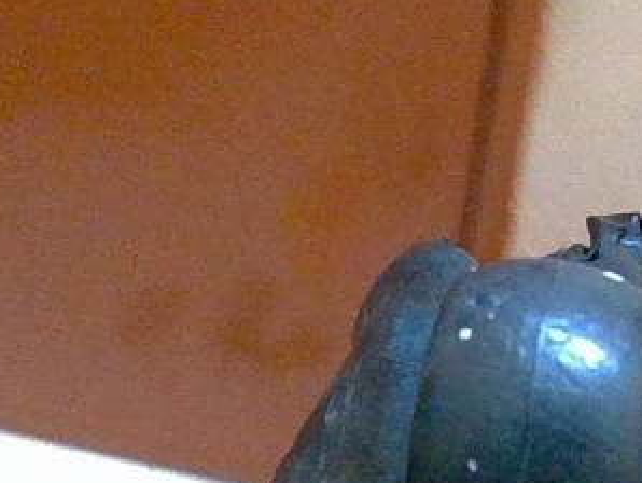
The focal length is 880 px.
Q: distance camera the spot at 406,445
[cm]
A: Roughly 6.2cm.
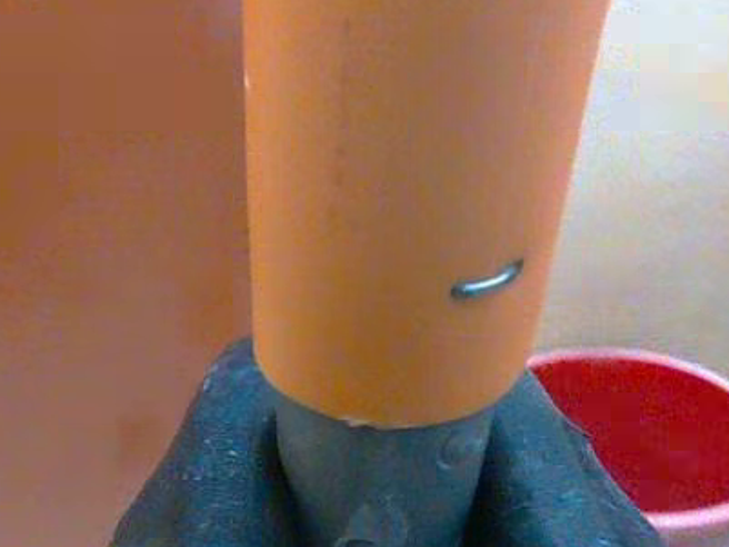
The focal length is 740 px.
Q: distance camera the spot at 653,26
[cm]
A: Roughly 75.8cm.
